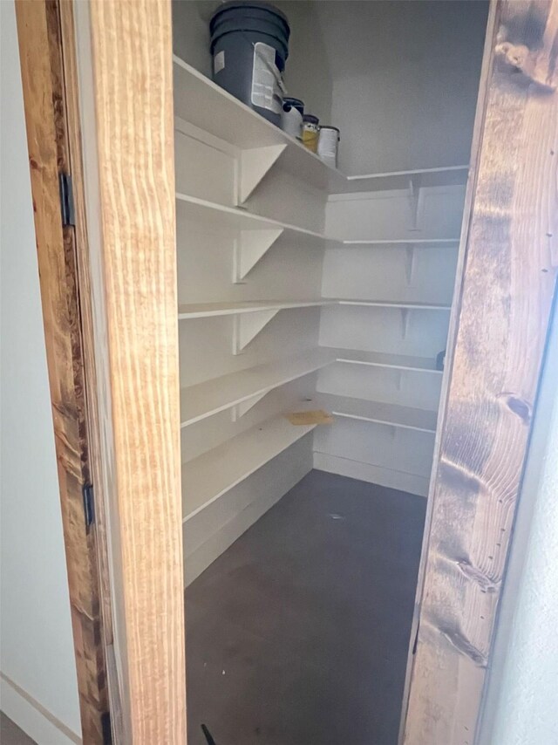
Give me the range from the camera to the shelf support bracket located at x=255, y=167.
1) 3.4 m 2) 2.1 m

2

Quick one: the baseboard trim located at x=371, y=474 or the lower shelf located at x=234, y=461, which is farther out from the camera?
1) the lower shelf 2) the baseboard trim

2

Can you tell how far the cardboard scrap on shelf located at x=309, y=417 is from the camera?
1) 1.3 m 2) 1.9 m 3) 2.7 m

3

